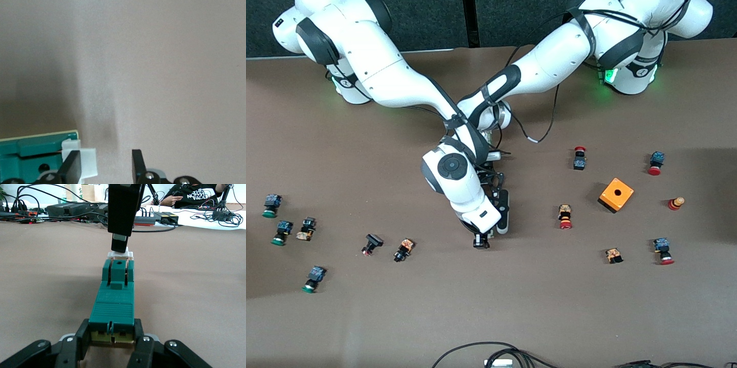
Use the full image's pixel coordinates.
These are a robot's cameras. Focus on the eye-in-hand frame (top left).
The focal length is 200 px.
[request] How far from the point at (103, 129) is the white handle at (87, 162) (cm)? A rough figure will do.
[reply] ~6 cm
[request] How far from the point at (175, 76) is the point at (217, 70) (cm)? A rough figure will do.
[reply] ~6 cm
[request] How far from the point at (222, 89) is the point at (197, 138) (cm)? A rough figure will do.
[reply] ~7 cm
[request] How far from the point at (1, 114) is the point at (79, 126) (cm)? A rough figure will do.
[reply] ~8 cm
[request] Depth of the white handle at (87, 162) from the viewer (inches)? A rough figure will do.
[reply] ~6 in
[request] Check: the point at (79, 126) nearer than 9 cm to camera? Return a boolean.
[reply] false
